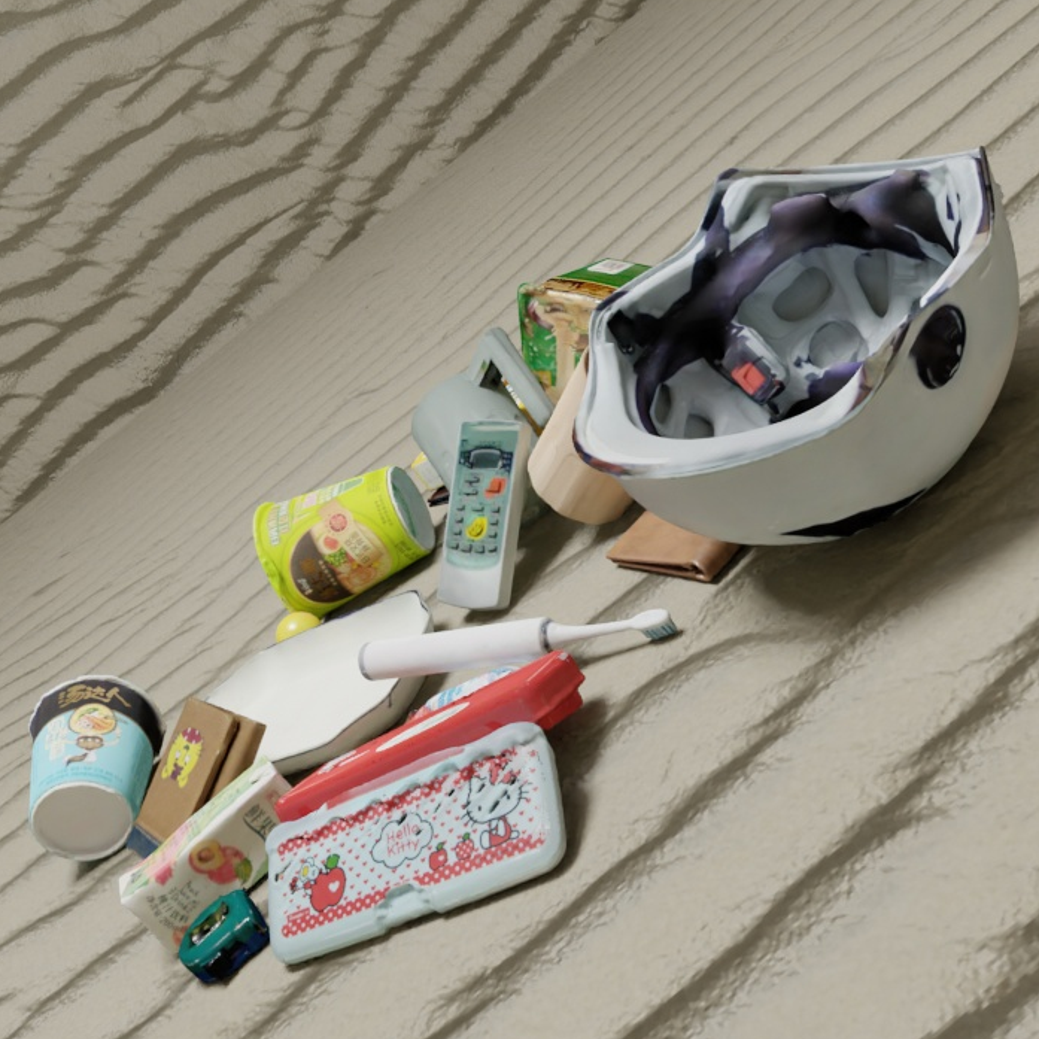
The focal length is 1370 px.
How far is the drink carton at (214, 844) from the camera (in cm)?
86.8
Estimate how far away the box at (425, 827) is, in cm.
75.9
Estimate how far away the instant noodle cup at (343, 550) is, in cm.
114.0
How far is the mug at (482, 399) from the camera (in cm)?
103.2
